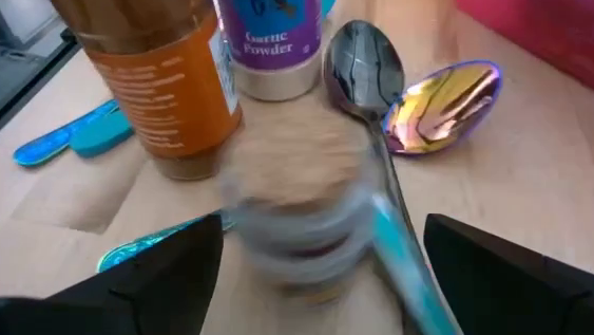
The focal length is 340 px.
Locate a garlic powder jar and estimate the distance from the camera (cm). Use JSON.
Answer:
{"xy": [267, 30], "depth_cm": 14.1}

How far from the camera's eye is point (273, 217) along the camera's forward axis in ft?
0.31

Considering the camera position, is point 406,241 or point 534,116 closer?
point 406,241

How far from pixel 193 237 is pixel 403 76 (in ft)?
0.42

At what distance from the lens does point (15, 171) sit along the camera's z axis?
159 millimetres

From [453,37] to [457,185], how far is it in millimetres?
107

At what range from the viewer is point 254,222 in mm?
97

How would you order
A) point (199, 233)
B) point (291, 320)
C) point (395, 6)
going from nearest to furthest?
point (199, 233) < point (291, 320) < point (395, 6)

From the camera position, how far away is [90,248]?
131 millimetres

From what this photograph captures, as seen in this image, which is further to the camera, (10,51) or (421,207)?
(10,51)

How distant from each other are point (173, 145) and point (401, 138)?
9.3cm

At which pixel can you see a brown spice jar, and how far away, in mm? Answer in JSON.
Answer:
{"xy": [151, 73], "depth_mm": 103}

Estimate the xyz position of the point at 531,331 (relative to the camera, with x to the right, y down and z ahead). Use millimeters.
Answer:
(45, 32, 66)

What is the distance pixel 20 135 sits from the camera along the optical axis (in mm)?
173

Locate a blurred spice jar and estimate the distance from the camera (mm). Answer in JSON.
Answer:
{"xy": [299, 220], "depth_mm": 94}

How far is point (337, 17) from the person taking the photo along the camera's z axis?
0.730 feet

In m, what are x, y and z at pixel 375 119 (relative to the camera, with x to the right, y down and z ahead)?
(0.035, -0.021, 0.154)

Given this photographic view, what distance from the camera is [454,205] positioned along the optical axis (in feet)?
0.43

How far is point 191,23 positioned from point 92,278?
0.07 m

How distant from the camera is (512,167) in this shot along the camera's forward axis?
0.14 meters
